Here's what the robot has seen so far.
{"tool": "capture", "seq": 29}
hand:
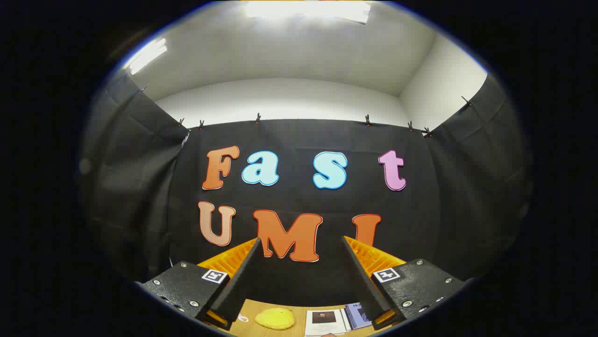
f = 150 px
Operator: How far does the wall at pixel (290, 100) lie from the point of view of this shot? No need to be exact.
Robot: 1.8m
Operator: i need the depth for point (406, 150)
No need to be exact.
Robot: 1.0m
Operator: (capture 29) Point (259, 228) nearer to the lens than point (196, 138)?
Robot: Yep
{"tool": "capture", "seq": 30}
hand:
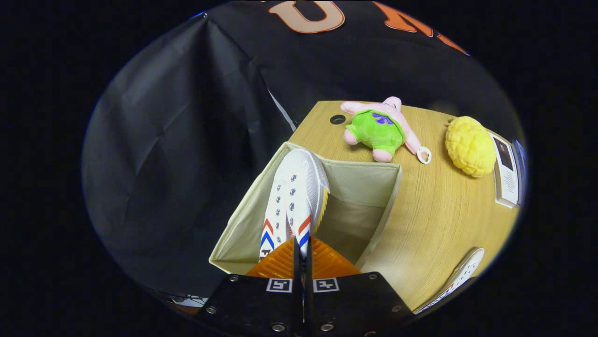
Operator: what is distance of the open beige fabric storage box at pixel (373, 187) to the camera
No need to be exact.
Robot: 0.2m
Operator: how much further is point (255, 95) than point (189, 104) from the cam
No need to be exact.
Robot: 0.2m
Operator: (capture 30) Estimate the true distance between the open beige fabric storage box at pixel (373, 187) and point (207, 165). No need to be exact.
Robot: 0.7m
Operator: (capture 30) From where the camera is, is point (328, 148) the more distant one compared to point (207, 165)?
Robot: Nope
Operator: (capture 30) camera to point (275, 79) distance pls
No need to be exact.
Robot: 0.7m
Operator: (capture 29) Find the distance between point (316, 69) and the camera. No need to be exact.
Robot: 1.8m
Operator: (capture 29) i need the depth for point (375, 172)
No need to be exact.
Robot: 0.9m
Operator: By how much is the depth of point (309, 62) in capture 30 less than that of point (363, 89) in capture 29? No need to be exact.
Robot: 1.5m
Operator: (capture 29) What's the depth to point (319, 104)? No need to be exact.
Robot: 1.8m
